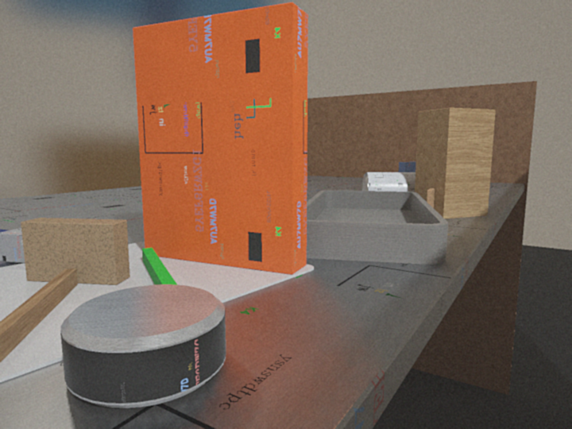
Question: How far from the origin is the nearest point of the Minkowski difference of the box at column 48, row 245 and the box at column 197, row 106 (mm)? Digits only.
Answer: 70

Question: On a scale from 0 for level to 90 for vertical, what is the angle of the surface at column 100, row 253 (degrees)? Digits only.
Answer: 90

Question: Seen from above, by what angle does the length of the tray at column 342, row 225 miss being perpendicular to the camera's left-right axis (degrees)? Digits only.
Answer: 11

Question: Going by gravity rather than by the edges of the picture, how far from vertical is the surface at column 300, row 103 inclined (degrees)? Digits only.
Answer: 0

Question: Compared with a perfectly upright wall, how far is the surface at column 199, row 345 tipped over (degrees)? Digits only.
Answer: 0

